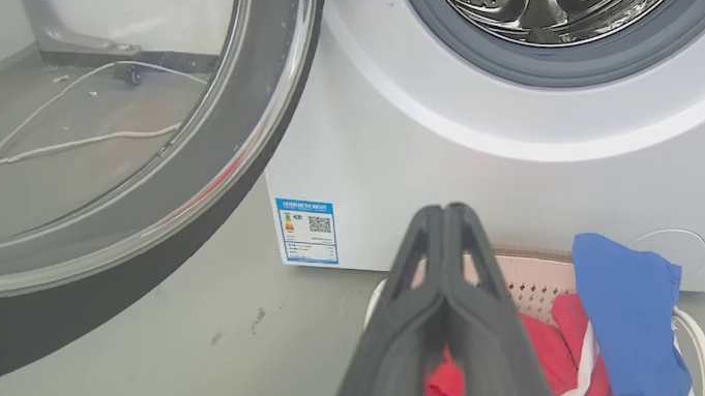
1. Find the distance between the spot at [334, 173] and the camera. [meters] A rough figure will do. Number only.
0.60
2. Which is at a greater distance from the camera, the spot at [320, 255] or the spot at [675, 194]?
spot at [320, 255]
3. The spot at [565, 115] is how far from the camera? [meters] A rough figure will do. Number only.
0.50
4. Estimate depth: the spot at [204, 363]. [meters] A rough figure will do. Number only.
0.65
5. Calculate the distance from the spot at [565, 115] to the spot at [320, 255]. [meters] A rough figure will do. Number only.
0.36
